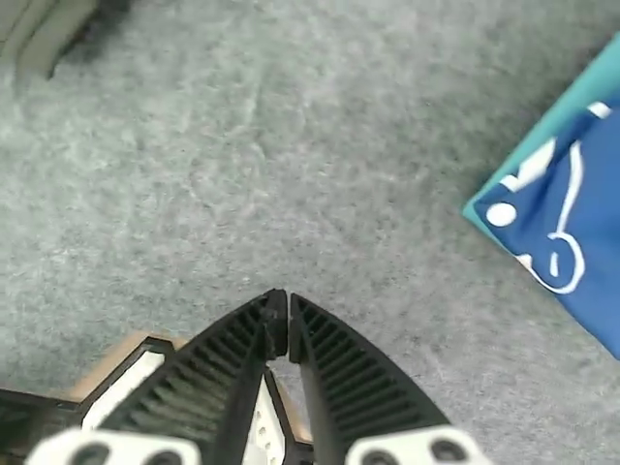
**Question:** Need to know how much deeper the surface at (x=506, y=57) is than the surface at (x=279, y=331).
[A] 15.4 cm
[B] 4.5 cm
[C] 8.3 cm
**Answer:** C

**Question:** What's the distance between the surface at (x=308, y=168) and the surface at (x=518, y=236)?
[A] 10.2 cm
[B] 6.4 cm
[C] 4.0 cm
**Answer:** A

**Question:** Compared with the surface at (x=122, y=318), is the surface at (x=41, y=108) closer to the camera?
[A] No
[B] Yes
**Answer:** B

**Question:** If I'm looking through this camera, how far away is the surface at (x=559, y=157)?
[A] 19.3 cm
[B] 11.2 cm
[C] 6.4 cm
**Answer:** A

